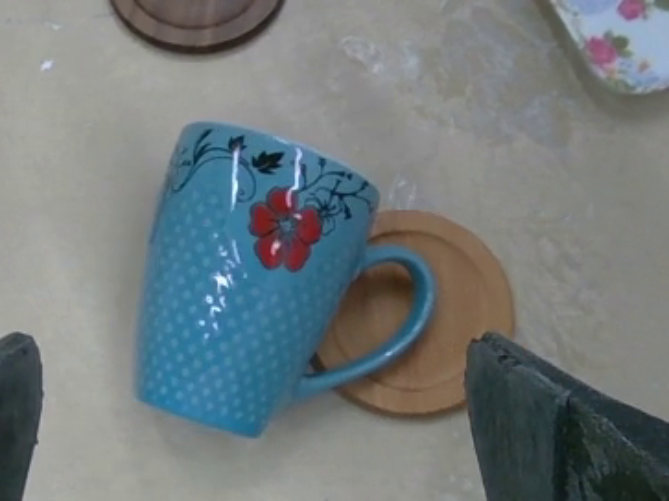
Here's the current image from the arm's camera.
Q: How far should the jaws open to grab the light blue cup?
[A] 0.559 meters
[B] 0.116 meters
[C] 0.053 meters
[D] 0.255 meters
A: B
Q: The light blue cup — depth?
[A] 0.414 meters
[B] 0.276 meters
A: B
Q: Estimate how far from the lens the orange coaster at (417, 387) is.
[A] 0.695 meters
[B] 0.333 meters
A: B
